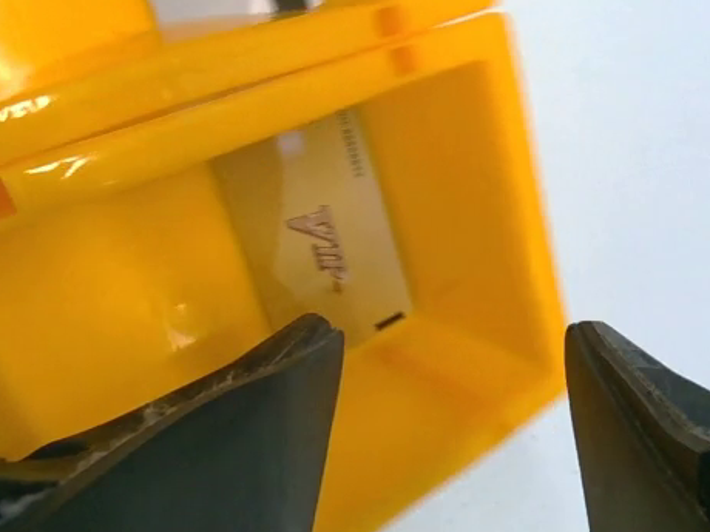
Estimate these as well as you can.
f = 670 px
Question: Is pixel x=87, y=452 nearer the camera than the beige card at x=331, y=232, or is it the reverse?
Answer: Pixel x=87, y=452

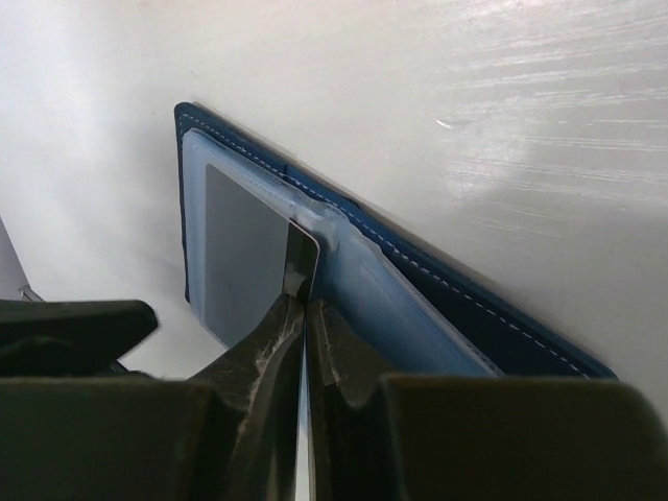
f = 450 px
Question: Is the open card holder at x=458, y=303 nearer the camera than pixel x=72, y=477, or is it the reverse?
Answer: Pixel x=72, y=477

